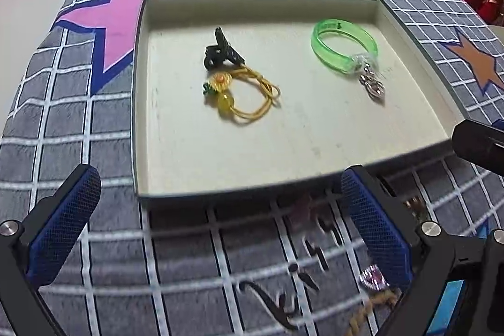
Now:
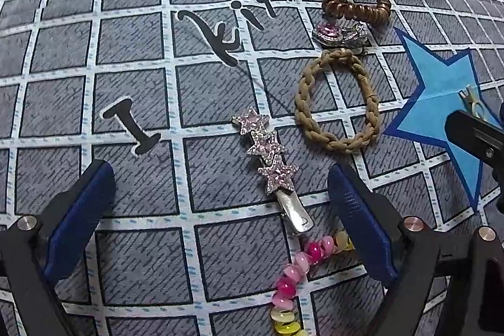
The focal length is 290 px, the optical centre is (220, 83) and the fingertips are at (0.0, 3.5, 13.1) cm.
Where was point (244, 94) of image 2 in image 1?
out of view
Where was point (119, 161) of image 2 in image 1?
out of view
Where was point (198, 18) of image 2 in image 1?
[259, 288]
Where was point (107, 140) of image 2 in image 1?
out of view
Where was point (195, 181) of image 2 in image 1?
out of view
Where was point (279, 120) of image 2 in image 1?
out of view
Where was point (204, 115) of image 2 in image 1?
out of view
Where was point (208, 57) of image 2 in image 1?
[273, 327]
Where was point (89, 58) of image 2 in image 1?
[163, 335]
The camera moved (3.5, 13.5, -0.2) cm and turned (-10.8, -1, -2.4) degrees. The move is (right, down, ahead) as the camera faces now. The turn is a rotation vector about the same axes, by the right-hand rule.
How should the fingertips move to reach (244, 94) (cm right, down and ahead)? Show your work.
In image 1: out of view, so can't triangulate
Depth by eye ≈ 14.2 cm
Right of the camera = (x - centre x) · depth / focal length = (244 - 220) · 14.2 / 290 = 1.2 cm
Down from the camera = (y - centre y) · depth / focal length = (94 - 83) · 14.2 / 290 = 0.5 cm
Offset = (right, down, depth) - fingertips = (1.2, 0.5, 14.2) - (0.0, 3.5, 13.1) = (1.2, -3.0, 1.1) cm
Is that point where the fingertips would close? no
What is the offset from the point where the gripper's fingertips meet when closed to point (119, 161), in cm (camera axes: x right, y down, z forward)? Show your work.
In image 1: out of view, so can't triangulate
Depth by eye ≈ 12.0 cm
Right of the camera ≈ -4.5 cm
Down from the camera ≈ 3.5 cm
Offset = (right, down, depth) - fingertips = (-4.5, 3.5, 12.0) - (0.0, 3.5, 13.1) = (-4.5, 0.0, -1.1) cm
Is that point where the fingertips would close? maybe
